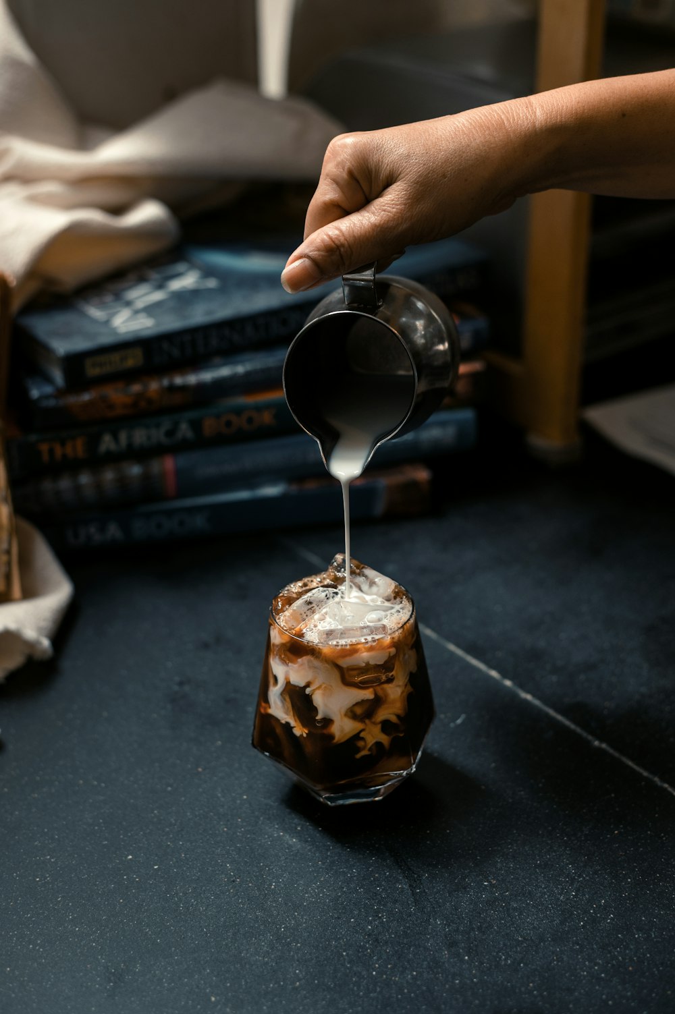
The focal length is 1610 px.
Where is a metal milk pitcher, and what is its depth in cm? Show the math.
Pixel: (370, 359)
Edge pixels: (300, 424), (437, 298)
Size in the image = sqrt((437 - 300)**2 + (424 - 298)**2) = 186 px
True size ~ 9.4 cm
Distance = focal length * true size / size in the image = 1610 * 9.4 / 186 = 81.4 cm
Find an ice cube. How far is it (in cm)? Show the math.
Pixel: (348, 633)
Edge pixels: (312, 636), (386, 630)
Size in the image = sqrt((386 - 312)**2 + (636 - 630)**2) = 74 px
True size ~ 3.5 cm
Distance = focal length * true size / size in the image = 1610 * 3.5 / 74 = 76.1 cm
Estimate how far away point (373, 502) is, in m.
1.048
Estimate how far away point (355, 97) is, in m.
1.189
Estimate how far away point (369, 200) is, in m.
0.785
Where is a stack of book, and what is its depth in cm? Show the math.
Pixel: (206, 399)
Edge pixels: (11, 428), (482, 363)
Size in the image = sqrt((482 - 11)**2 + (428 - 363)**2) = 475 px
True size ~ 30.2 cm
Distance = focal length * true size / size in the image = 1610 * 30.2 / 475 = 102.4 cm
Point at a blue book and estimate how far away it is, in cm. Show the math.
Pixel: (202, 310)
Edge pixels: (15, 342), (482, 252)
Size in the image = sqrt((482 - 15)**2 + (342 - 252)**2) = 476 px
True size ~ 30.4 cm
Distance = focal length * true size / size in the image = 1610 * 30.4 / 476 = 102.8 cm
